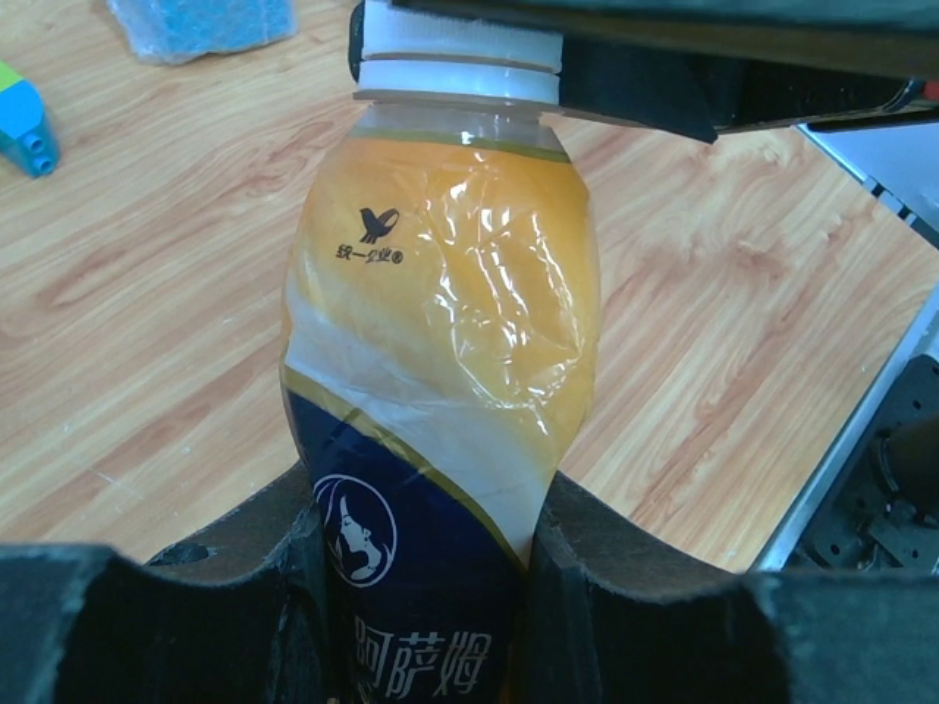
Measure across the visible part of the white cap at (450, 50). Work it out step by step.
Actual size ≈ 2.8 cm
Edge pixels: (364, 45), (561, 58)
Apparent size = √((561 - 364)² + (58 - 45)²) = 197 px
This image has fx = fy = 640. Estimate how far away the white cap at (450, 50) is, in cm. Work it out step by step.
Distance = focal length × actual size / apparent size = 640 × 2.8 / 197 = 9.1 cm
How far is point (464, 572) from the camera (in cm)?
8.7
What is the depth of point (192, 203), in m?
0.370
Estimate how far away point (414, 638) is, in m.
0.090
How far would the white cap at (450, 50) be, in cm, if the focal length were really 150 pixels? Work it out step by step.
Distance = focal length × actual size / apparent size = 150 × 2.8 / 197 = 2.1 cm
